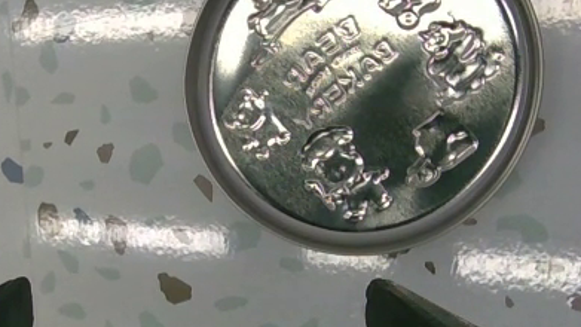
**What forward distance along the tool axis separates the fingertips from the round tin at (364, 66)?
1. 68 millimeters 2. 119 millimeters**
2

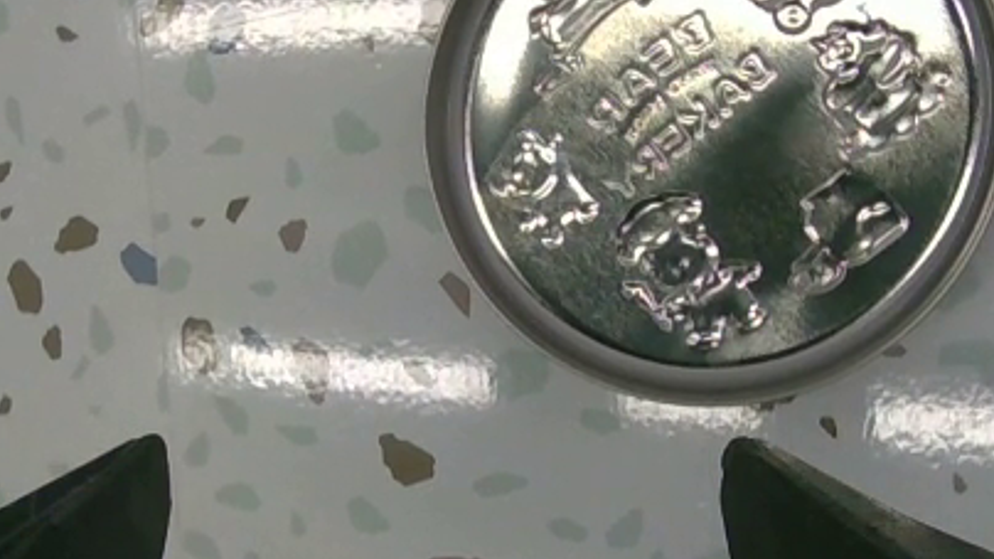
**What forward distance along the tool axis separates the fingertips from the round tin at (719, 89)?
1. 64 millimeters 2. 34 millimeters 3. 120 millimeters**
3

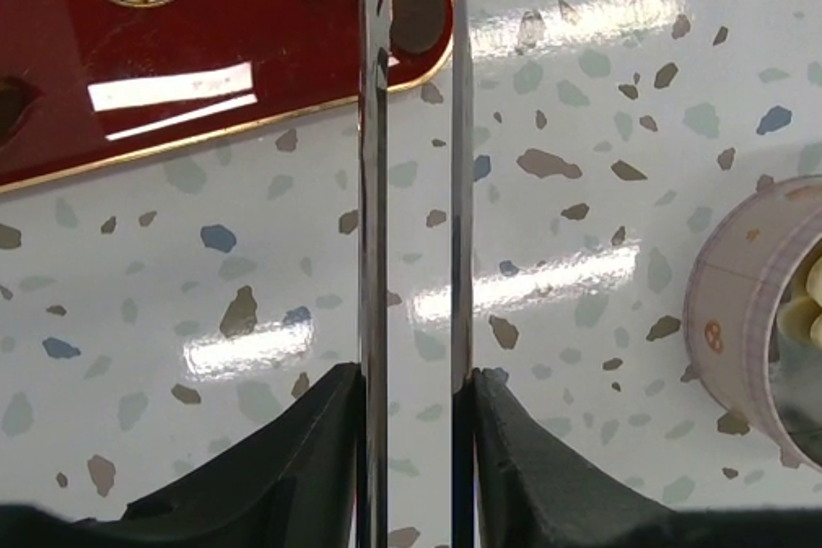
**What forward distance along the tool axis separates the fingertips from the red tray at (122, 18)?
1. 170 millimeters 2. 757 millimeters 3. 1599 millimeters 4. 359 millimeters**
1

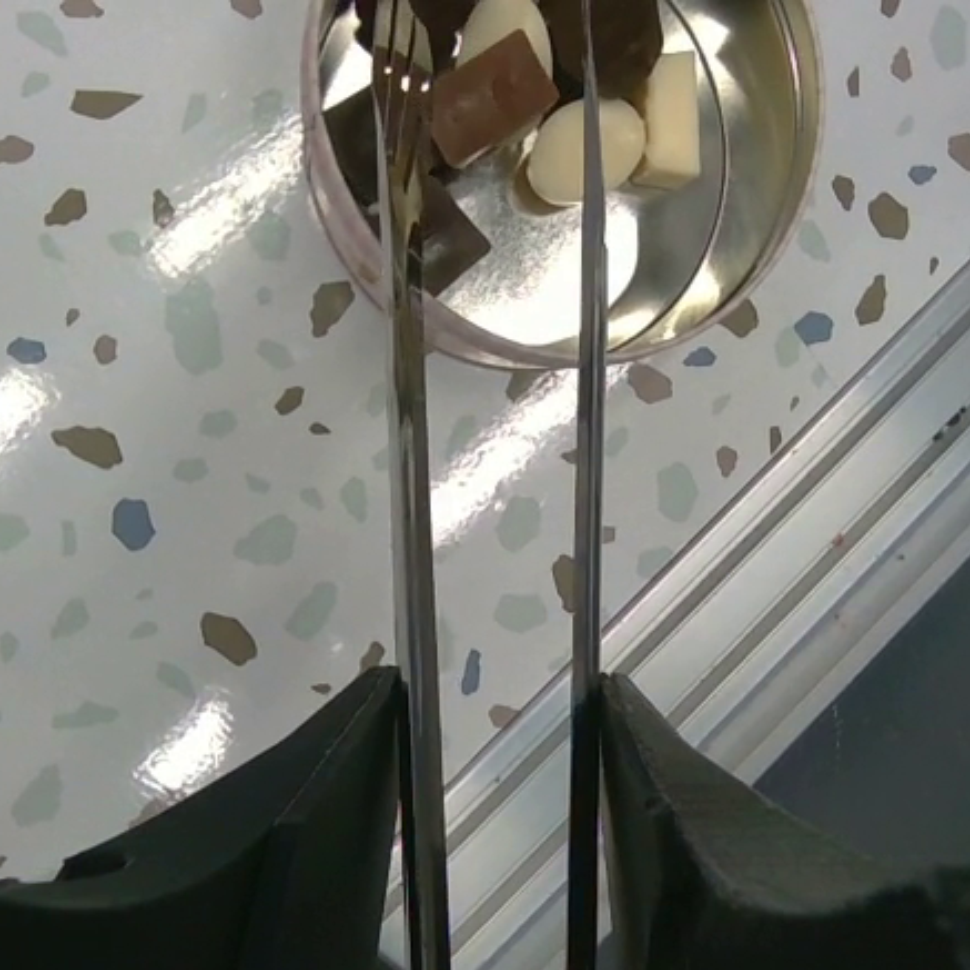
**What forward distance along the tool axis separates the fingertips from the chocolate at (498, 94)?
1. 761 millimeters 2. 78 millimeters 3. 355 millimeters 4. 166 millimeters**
4

